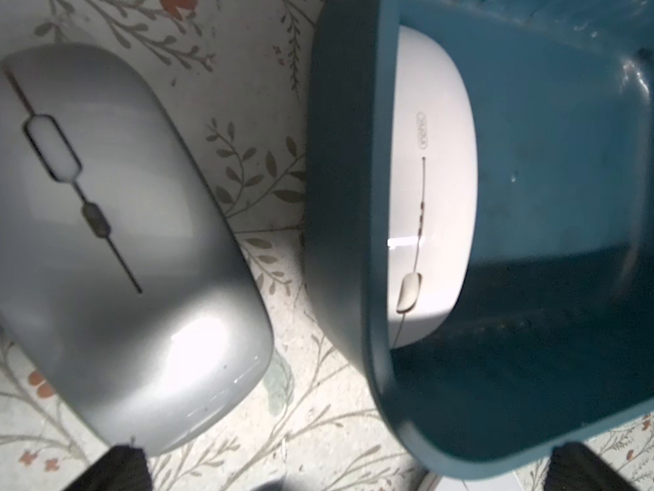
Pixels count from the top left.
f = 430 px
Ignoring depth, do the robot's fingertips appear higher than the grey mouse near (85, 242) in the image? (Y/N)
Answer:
N.
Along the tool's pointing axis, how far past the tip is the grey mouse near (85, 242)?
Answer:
Estimated 2.8 cm.
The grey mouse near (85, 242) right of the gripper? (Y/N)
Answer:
N
